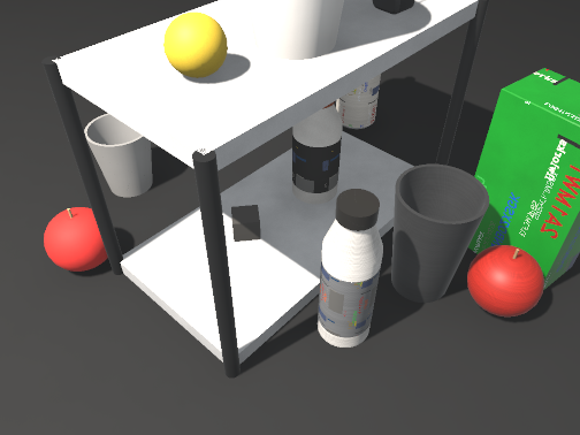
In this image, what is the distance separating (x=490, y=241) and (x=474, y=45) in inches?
7.21

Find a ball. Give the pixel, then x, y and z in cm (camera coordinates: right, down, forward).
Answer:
(195, 45), at (-5.7, -10.3, 31.2)

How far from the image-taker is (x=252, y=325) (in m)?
0.442

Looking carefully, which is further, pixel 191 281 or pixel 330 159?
pixel 330 159

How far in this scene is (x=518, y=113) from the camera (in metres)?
0.416

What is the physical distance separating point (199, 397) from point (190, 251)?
0.470 ft

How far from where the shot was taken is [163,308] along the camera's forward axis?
1.546ft

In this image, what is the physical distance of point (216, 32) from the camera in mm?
318

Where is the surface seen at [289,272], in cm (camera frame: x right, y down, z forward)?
(0.0, 5.0, 48.4)

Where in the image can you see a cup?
[121, 159]

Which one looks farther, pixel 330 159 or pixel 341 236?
pixel 330 159

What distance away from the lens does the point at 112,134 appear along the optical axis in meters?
0.580

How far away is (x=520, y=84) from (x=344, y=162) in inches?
8.89

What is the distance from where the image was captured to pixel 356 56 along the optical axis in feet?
1.195

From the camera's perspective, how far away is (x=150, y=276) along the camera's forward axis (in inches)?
18.90

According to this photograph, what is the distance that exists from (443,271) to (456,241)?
0.040m

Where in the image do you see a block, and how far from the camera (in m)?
(245, 223), 0.498 m

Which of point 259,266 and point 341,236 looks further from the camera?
point 259,266

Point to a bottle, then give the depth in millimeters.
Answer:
(317, 155), 510 millimeters

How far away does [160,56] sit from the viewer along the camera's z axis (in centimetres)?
36.2

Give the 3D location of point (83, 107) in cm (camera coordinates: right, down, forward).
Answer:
(-28.2, -15.1, 71.9)
